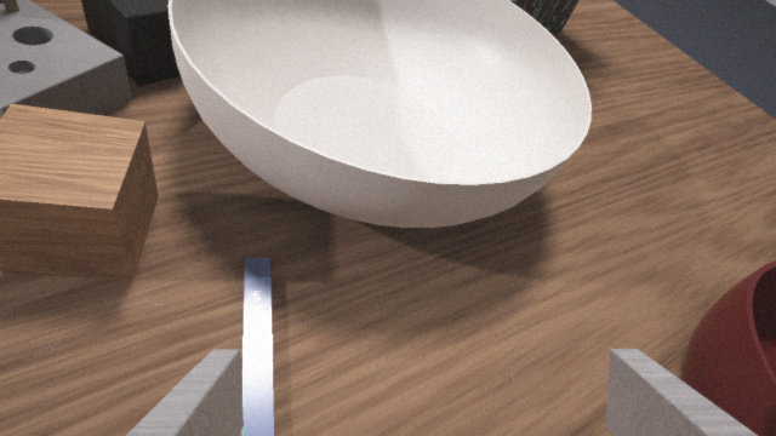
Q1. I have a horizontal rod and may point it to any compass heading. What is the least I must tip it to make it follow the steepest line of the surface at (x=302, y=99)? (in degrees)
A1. 0 degrees

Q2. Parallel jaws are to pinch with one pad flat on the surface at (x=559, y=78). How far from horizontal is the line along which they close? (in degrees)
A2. 5 degrees

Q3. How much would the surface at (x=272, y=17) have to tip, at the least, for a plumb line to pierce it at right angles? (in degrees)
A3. 49 degrees

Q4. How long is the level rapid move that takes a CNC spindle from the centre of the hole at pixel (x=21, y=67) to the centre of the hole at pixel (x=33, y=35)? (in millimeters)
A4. 30 mm

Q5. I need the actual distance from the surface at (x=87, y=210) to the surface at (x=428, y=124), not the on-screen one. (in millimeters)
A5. 237 mm

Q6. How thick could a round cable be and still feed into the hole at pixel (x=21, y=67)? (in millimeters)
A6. 12 mm

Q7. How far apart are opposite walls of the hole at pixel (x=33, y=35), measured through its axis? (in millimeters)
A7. 19 mm

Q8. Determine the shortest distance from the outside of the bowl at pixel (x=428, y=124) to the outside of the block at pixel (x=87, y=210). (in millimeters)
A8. 24 mm

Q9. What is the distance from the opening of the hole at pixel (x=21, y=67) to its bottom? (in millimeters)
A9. 6 mm

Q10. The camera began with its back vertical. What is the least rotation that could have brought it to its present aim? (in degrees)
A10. 48 degrees

